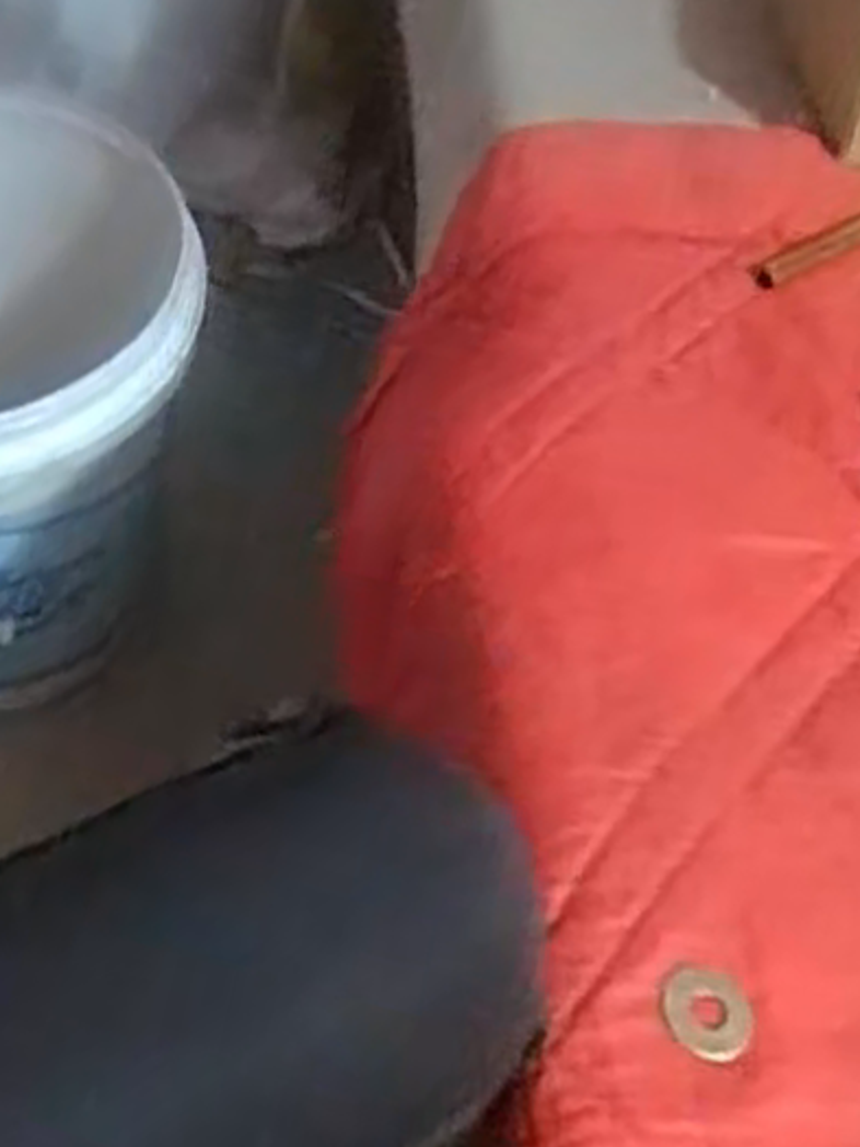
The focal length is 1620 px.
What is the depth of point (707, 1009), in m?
0.386
